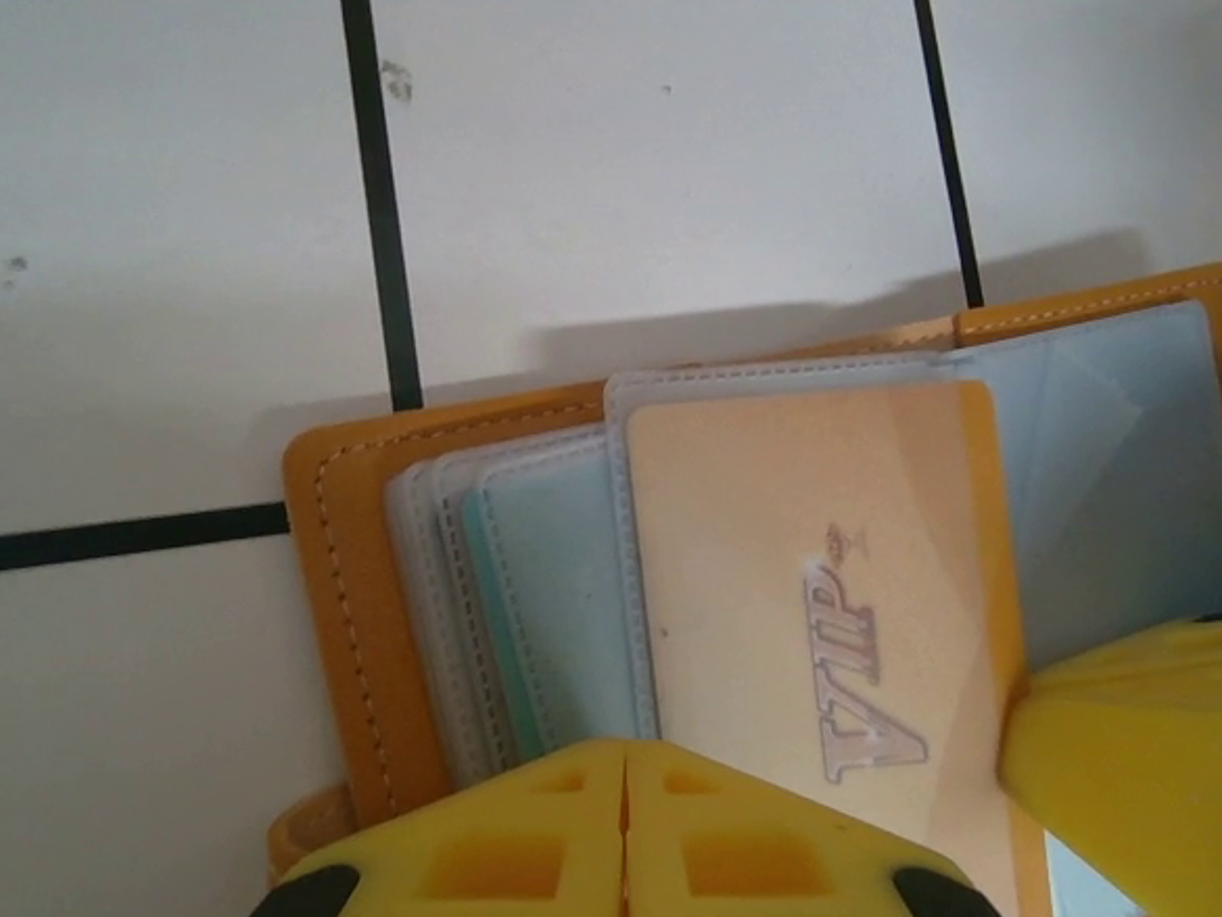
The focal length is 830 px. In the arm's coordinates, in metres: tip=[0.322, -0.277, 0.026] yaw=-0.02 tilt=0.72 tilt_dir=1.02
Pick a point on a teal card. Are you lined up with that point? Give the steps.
Teal card: at (558, 600)
Going straight down, the gripper lands at: (574, 752)
Offset right in the picture: about -0.007 m
Offset up in the picture: about 0.020 m
Picture right, in the arm's axes = (cos(yaw), sin(yaw)) = (cos(-0.02), sin(-0.02)) = (1.000, -0.020)
Picture up, in the arm's axes = (-sin(yaw), cos(yaw)) = (0.020, 1.000)
Move = offset right * picture right + offset up * picture up = -0.007 * (1.000, -0.020) + 0.020 * (0.020, 1.000) = (-0.007, 0.020) m
Target = tip + move = (0.322, -0.277) + (-0.007, 0.020) = (0.315, -0.257) m
Distance to move = sqrt((-0.007)^2 + 0.020^2) = 0.021 m
Lined up (within 0.02 m)? 0.021 >= 0.02, so no
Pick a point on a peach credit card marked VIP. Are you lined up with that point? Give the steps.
Peach credit card marked VIP: at (828, 577)
Going straight down, the gripper lands at: (574, 752)
Offset right in the picture: about 0.028 m
Offset up in the picture: about 0.023 m
Picture right, in the arm's axes = (cos(yaw), sin(yaw)) = (cos(-0.02), sin(-0.02)) = (1.000, -0.020)
Picture up, in the arm's axes = (-sin(yaw), cos(yaw)) = (0.020, 1.000)
Move = offset right * picture right + offset up * picture up = 0.028 * (1.000, -0.020) + 0.023 * (0.020, 1.000) = (0.028, 0.022) m
Target = tip + move = (0.322, -0.277) + (0.028, 0.022) = (0.350, -0.255) m
Distance to move = sqrt(0.028^2 + 0.022^2) = 0.036 m
Lined up (within 0.02 m)? 0.036 >= 0.02, so no
